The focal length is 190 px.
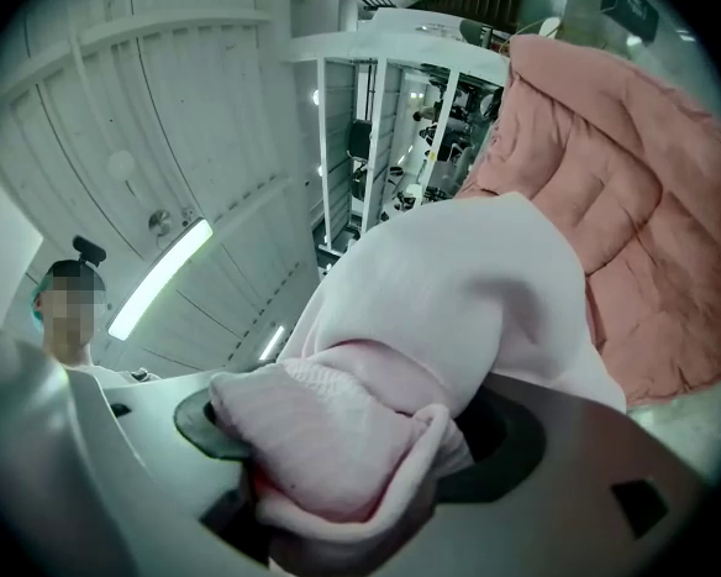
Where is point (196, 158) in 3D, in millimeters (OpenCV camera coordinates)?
(-1432, -1118, 1065)

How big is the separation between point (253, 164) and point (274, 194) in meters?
0.472

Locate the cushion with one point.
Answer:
(651, 225)

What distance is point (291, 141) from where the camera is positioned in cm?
198.6

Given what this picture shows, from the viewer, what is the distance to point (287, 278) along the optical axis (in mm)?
3510

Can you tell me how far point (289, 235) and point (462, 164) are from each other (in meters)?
2.760

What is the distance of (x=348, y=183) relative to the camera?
198.1cm

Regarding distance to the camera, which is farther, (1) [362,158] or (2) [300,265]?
(2) [300,265]

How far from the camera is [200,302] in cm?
177.2

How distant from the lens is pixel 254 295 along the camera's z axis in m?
2.754

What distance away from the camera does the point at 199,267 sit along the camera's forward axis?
1.601 meters

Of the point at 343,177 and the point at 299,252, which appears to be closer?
the point at 343,177

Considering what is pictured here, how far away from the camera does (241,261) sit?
2.198 m

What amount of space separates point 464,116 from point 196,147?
492.7 centimetres

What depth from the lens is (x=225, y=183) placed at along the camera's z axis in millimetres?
1480

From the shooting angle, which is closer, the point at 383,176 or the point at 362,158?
the point at 362,158

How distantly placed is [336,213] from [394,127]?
1082mm

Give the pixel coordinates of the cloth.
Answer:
(354, 447)

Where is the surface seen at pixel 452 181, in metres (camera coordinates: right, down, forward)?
(1.034, -1.174, 1.762)
